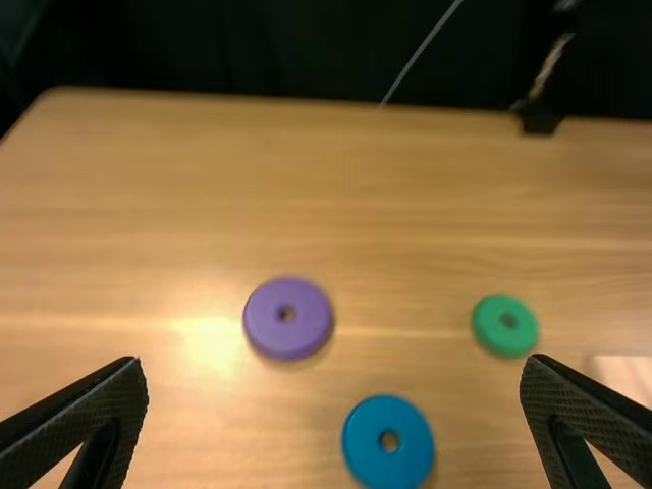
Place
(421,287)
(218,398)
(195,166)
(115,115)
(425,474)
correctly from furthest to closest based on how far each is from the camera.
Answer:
(115,115)
(195,166)
(421,287)
(218,398)
(425,474)

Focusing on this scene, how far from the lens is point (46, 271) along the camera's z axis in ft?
1.232

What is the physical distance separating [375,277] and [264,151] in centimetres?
22.3

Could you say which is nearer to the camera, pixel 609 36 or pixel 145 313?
pixel 145 313

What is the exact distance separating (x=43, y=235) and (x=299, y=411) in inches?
12.38

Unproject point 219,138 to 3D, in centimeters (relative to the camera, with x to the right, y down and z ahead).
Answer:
(-14.1, -13.5, 51.2)

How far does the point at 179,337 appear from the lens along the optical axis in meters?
0.342

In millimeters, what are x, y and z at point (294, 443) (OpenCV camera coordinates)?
(-26, 150, 295)

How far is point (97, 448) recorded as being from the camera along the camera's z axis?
0.218 feet

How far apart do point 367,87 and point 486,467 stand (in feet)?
1.960

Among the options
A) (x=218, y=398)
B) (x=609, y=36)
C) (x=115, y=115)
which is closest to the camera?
(x=218, y=398)

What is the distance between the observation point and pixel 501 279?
39.7cm

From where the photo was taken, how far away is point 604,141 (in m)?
0.555

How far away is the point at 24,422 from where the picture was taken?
60mm

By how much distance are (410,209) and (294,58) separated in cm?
37.5

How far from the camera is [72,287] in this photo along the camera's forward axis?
1.201 ft

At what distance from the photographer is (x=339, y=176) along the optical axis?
47.9 centimetres

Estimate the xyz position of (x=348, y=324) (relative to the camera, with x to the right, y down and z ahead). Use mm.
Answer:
(17, 74, 359)

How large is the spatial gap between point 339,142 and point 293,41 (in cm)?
24.2

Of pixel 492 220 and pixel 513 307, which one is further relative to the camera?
pixel 492 220

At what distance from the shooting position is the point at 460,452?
0.297 metres

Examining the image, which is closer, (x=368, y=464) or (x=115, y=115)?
(x=368, y=464)

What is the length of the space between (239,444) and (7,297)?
25.4cm
